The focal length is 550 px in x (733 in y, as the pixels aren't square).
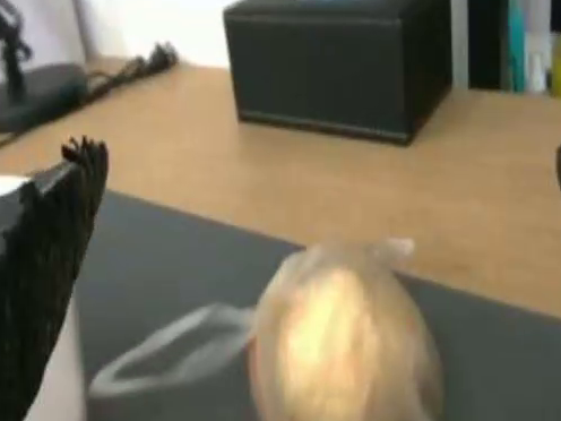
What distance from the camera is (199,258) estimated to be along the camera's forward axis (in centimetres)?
42.2

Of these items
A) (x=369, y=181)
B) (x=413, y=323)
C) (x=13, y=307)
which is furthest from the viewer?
(x=369, y=181)

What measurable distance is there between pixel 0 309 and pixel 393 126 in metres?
0.436

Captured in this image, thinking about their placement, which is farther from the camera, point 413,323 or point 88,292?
point 88,292

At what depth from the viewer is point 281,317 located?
277 millimetres

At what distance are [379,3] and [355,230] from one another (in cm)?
16.6

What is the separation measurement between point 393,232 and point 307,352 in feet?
0.571

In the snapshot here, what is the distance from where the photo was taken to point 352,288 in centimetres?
26.5

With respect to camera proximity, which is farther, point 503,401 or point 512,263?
point 512,263

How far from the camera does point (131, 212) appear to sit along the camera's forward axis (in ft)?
1.625

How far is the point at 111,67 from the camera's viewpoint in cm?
85.0

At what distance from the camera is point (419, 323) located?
0.272 metres

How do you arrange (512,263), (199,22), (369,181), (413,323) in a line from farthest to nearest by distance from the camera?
(199,22) > (369,181) > (512,263) > (413,323)

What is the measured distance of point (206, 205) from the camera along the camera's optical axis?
19.38 inches

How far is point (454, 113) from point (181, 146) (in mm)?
281

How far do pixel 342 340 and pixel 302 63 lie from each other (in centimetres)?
30.4

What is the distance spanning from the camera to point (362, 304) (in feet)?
0.855

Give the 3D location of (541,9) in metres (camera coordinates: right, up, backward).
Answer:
(0.535, 0.309, -1.099)

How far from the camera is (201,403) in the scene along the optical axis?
317 mm

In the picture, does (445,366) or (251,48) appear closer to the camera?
(445,366)

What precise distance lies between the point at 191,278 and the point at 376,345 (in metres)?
0.183

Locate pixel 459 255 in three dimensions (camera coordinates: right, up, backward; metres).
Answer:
(0.125, -0.023, -0.383)

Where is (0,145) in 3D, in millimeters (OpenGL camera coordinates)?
(-347, 61, -683)
